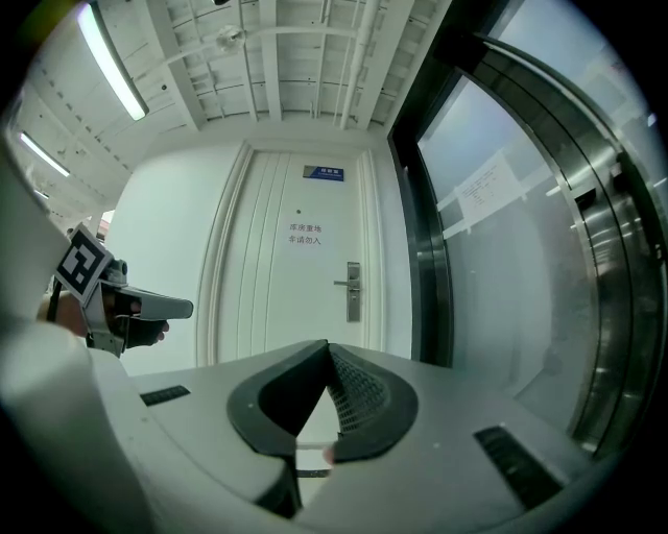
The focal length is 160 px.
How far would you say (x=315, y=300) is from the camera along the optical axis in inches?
32.39

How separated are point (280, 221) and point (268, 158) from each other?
0.564 meters

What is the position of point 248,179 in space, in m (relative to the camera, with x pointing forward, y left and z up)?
(0.920, 0.567, 0.584)

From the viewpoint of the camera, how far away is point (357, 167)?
1.069 metres

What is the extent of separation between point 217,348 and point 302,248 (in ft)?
2.399

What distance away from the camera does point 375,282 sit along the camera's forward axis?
0.846 m

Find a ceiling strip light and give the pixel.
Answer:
[110,62]

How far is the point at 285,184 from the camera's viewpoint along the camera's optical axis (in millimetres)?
951

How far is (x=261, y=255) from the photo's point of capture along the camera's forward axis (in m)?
0.830

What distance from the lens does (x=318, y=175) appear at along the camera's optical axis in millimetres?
998

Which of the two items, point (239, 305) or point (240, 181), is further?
point (240, 181)

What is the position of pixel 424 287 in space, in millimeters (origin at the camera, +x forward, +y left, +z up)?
(825, -527, -125)

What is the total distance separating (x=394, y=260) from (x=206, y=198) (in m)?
1.241

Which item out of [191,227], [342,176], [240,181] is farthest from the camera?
[342,176]

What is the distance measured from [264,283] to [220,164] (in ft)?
3.050

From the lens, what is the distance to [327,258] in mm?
885

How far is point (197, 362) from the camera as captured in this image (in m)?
0.605

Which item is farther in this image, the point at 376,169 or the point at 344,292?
the point at 376,169
